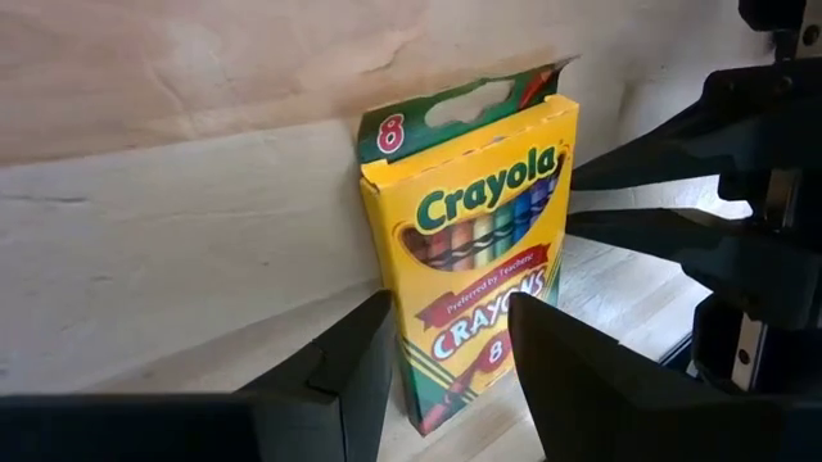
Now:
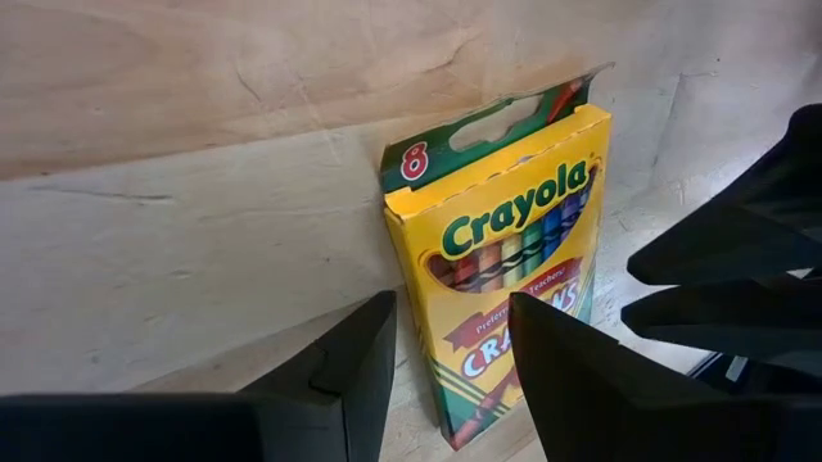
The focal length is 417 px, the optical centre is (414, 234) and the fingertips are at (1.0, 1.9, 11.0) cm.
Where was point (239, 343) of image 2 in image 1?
[173, 349]
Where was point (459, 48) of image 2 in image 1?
[398, 49]
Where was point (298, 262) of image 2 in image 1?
[237, 265]
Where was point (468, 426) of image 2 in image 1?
[436, 411]
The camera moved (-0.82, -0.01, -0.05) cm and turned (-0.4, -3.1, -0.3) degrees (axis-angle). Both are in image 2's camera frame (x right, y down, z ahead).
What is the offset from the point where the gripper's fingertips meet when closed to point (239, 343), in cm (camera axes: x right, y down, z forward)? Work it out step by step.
In image 1: (173, 349)
Lens distortion: small
Corrected for the turn = (173, 349) rotated by (0.4, 3.1, 0.3) degrees = (202, 341)
Disparity in x = 202 − 239 = -37 px
Pixels from centre = 202 − 414 = -212 px
Depth = (focal length × move right − pixels from centre × move ahead) / disparity = (417 × (-0.82) − (-212) × (-0.05)) / (-37) = (-341.94 − 10.6) / (-37) = -352.54 / (-37) = 9.5 cm
Right of the camera = (x − centre x) × depth / focal length = (239 − 414) × 9.5 / 417 = -4.0 cm
Down from the camera = (y − centre y) × depth / focal length = (343 − 234) × 9.5 / 417 = 2.5 cm
From the fingertips = (right, down, depth) − fingertips = (-4.0, 2.5, 9.5) − (1.0, 1.9, 11.0) = (-5.0, 0.6, -1.5) cm
Between the fingers? no
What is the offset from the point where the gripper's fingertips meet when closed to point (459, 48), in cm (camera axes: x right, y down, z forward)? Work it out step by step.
In image 1: (398, 49)
Lens distortion: small
Corrected for the turn = (398, 49) rotated by (0.4, 3.1, 0.3) degrees = (422, 46)
Disparity in x = 422 − 459 = -37 px
Pixels from centre = 422 − 414 = 8 px
Depth = (focal length × move right − pixels from centre × move ahead) / disparity = (417 × (-0.82) − 8 × (-0.05)) / (-37) = (-341.94 − (-0.4)) / (-37) = -341.54 / (-37) = 9.2 cm
Right of the camera = (x − centre x) × depth / focal length = (459 − 414) × 9.2 / 417 = 1.0 cm
Down from the camera = (y − centre y) × depth / focal length = (48 − 234) × 9.2 / 417 = -4.1 cm
From the fingertips = (right, down, depth) − fingertips = (1.0, -4.1, 9.2) − (1.0, 1.9, 11.0) = (0.0, -6.0, -1.8) cm
Between the fingers? no
